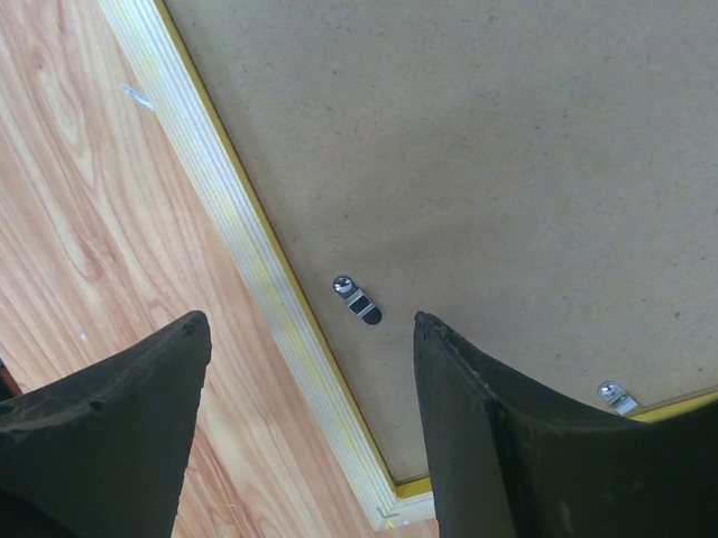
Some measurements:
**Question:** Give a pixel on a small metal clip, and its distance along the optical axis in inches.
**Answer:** [356, 300], 6.8 inches

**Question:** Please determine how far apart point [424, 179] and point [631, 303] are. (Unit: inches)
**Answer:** 3.5 inches

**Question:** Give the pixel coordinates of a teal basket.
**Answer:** no teal basket in this image

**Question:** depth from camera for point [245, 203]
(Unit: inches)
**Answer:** 5.9 inches

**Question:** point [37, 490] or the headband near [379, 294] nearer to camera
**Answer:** not in this picture

